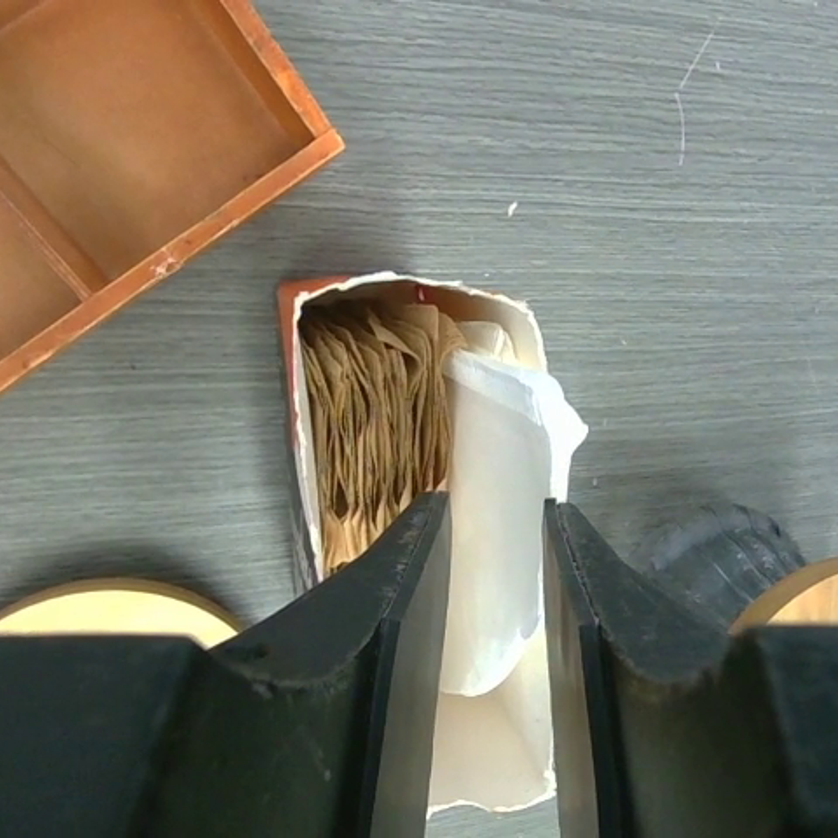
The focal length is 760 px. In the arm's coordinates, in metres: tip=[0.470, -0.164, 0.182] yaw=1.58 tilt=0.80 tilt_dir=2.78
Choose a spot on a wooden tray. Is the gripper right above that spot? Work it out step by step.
Wooden tray: at (21, 147)
Going straight down, the gripper lands at: (442, 480)
Gap right in the picture ≈ -0.105 m
Gap up in the picture ≈ 0.093 m
Picture right, in the arm's axes = (cos(yaw), sin(yaw)) = (cos(1.58), sin(1.58)) = (-0.009, 1.000)
Picture up, in the arm's axes = (-sin(yaw), cos(yaw)) = (-1.000, -0.009)
Move = gap right * picture right + gap up * picture up = -0.105 * (-0.009, 1.000) + 0.093 * (-1.000, -0.009) = (-0.092, -0.106) m
Target = tip + move = (0.470, -0.164) + (-0.092, -0.106) = (0.378, -0.270) m
Length of the move = sqrt((-0.092)^2 + (-0.106)^2) = 0.140 m
Lined up (within 0.02 m)? 0.140 >= 0.02, so no
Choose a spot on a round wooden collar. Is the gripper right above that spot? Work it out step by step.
Round wooden collar: at (98, 606)
Going straight down, the gripper lands at: (442, 480)
Gap right in the picture ≈ -0.091 m
Gap up in the picture ≈ -0.058 m
Picture right, in the arm's axes = (cos(yaw), sin(yaw)) = (cos(1.58), sin(1.58)) = (-0.009, 1.000)
Picture up, in the arm's axes = (-sin(yaw), cos(yaw)) = (-1.000, -0.009)
Move = gap right * picture right + gap up * picture up = -0.091 * (-0.009, 1.000) + (-0.058) * (-1.000, -0.009) = (0.059, -0.090) m
Target = tip + move = (0.470, -0.164) + (0.059, -0.090) = (0.529, -0.254) m
Length of the move = sqrt(0.059^2 + (-0.090)^2) = 0.108 m
Lined up (within 0.02 m)? 0.108 >= 0.02, so no
